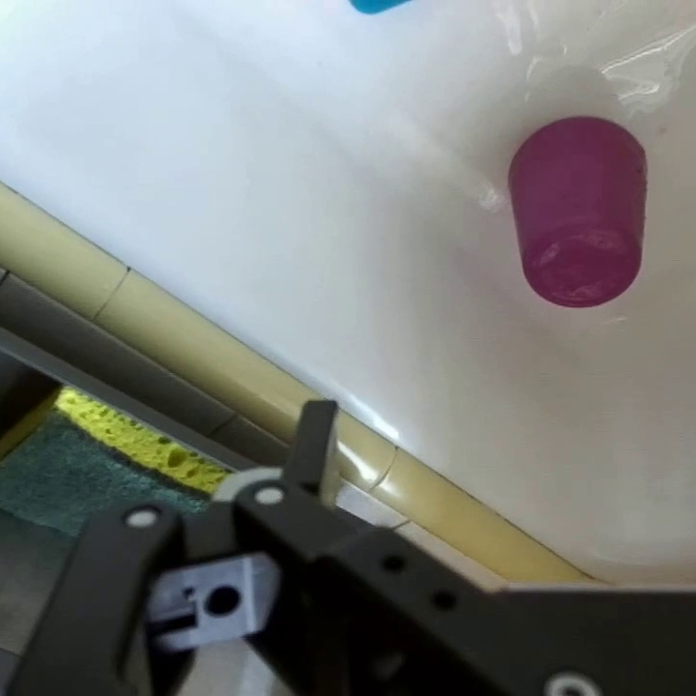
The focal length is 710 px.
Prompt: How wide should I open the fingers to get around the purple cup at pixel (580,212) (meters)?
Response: Roughly 0.07 m.

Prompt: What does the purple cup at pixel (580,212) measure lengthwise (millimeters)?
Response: Approximately 104 mm.

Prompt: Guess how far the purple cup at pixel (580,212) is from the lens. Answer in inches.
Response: Depth: 13 in.

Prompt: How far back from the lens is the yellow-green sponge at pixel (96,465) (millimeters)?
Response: Around 238 mm.

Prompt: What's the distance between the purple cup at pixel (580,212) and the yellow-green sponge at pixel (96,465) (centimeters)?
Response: Around 24 cm, point to point.

